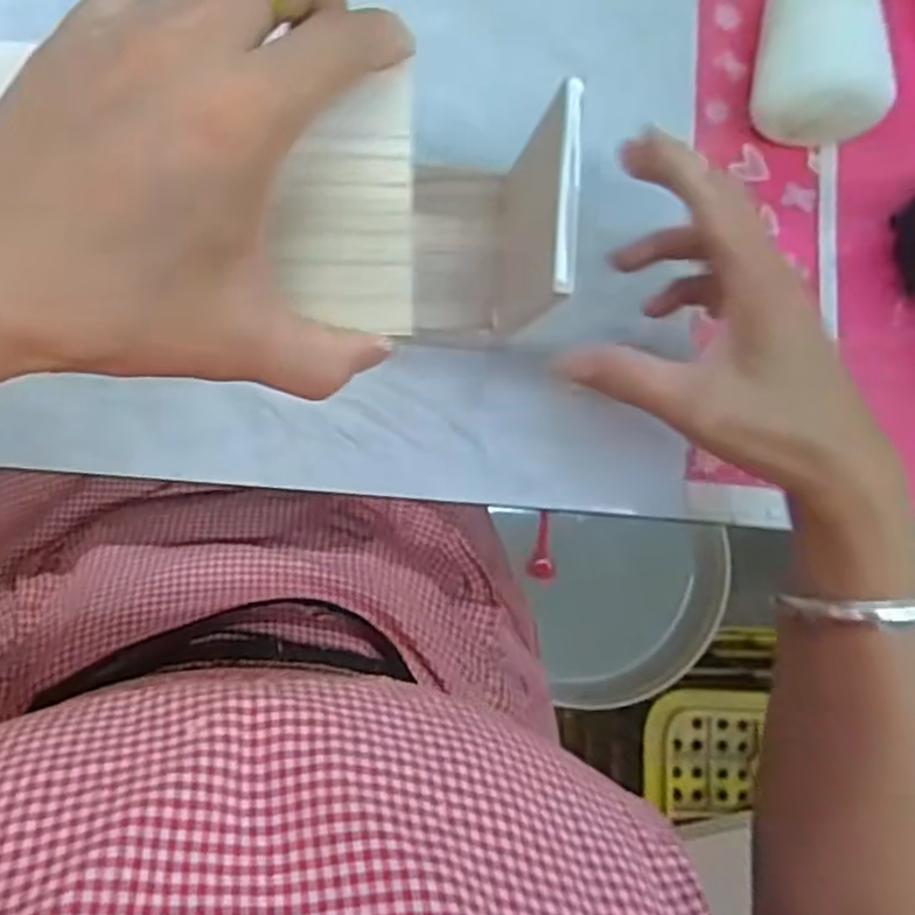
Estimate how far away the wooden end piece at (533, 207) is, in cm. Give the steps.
Endpoints: (556, 93), (538, 319)
Physical size ~ 10.4 cm
Apparent size = sqrt((556 - 538)**2 + (319 - 93)**2) = 227 px
Focal length ~ 790 px
Depth = focal length * physical size / apparent size = 790 * 10.4 / 227 = 36.2 cm
